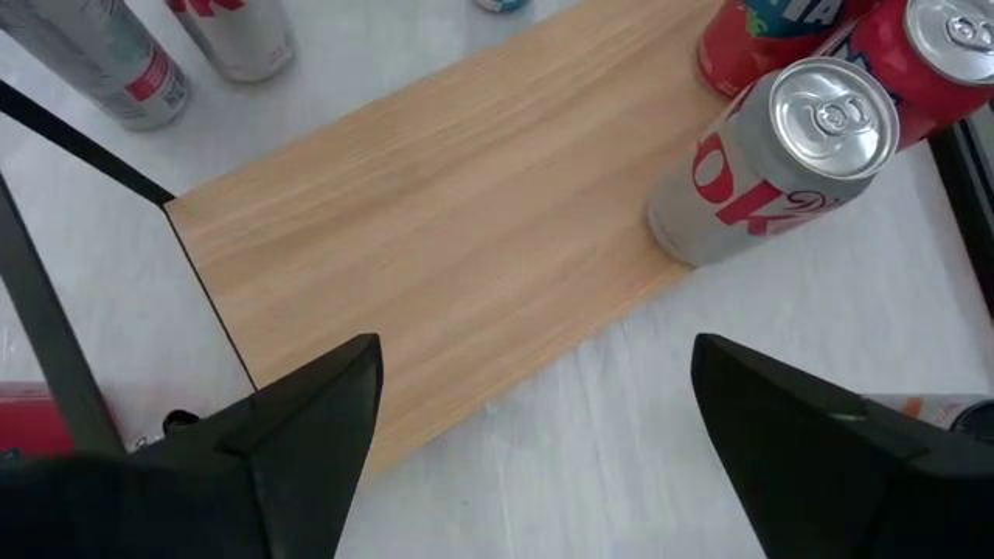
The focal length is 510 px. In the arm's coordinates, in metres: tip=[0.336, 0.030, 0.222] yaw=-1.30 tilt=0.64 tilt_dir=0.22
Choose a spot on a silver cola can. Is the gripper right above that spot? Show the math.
Silver cola can: pixel (777, 162)
Going straight down, the gripper lands at: (501, 405)
Gap right in the picture ≈ 0.104 m
Gap up in the picture ≈ 0.090 m
Picture right, in the arm's axes = (cos(yaw), sin(yaw)) = (cos(-1.30), sin(-1.30)) = (0.267, -0.964)
Picture up, in the arm's axes = (-sin(yaw), cos(yaw)) = (0.964, 0.267)
Move = gap right × picture right + gap up × picture up = 0.104 × (0.267, -0.964) + 0.090 × (0.964, 0.267) = (0.115, -0.076) m
New position = tip + move = (0.336, 0.030) + (0.115, -0.076) = (0.451, -0.046) m
Length of the move = √(0.115² + (-0.076)²) = 0.138 m
Lined up (within 0.02 m)? 0.138 ≥ 0.02, so no
